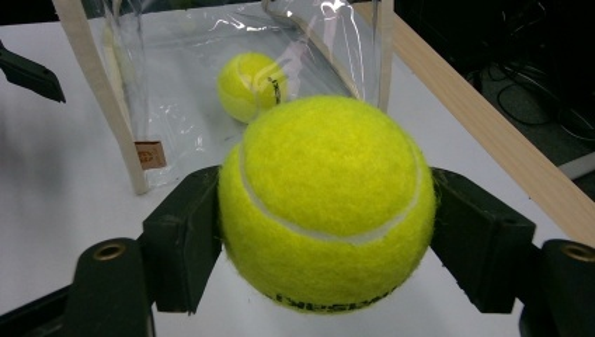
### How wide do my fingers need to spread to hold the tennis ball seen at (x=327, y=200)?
Looks like 4.8 cm.

